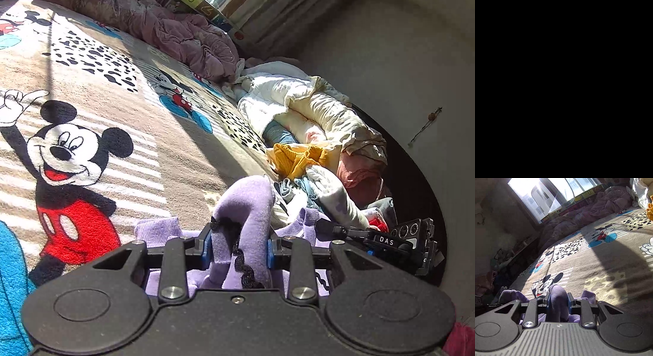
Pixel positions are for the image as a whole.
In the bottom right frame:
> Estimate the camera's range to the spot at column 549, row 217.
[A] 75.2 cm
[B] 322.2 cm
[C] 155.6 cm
[C] 155.6 cm
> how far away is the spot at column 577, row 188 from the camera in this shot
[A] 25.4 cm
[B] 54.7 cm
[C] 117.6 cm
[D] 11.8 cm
[C] 117.6 cm
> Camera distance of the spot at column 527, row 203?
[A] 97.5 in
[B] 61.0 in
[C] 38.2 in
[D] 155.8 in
[B] 61.0 in
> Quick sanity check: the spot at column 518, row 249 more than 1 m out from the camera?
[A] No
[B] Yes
[B] Yes
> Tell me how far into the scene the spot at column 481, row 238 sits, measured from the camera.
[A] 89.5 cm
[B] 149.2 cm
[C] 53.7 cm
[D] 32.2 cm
[B] 149.2 cm
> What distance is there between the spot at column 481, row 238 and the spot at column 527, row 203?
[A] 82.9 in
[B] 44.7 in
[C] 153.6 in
[B] 44.7 in
